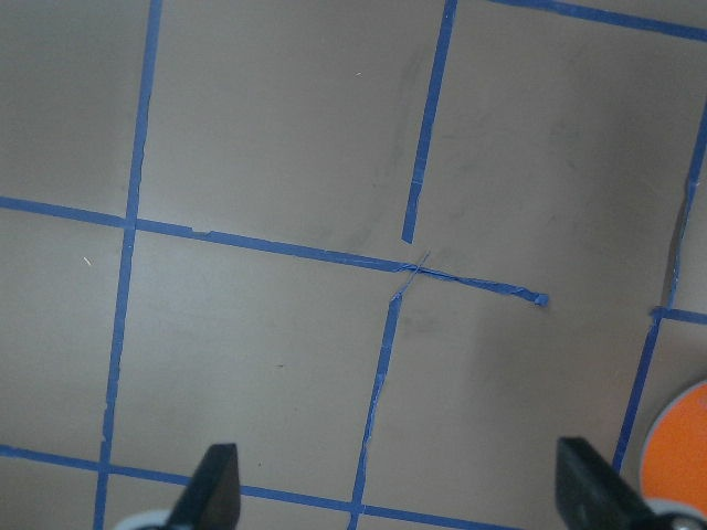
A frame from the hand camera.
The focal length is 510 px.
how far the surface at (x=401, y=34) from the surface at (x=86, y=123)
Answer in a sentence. The surface at (x=401, y=34) and the surface at (x=86, y=123) sit about 28.0 cm from each other.
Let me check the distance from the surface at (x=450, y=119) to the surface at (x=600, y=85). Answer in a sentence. A straight line from the surface at (x=450, y=119) to the surface at (x=600, y=85) would be 13.1 cm long.
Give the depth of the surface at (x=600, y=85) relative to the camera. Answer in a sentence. The surface at (x=600, y=85) lies at roughly 43.6 cm from the camera.
